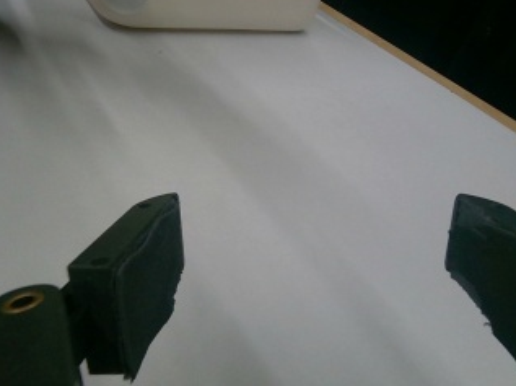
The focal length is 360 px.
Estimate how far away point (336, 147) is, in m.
0.262
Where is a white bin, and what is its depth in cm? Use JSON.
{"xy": [183, 12], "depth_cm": 32.6}
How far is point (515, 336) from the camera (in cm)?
7.0
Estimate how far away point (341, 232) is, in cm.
19.9
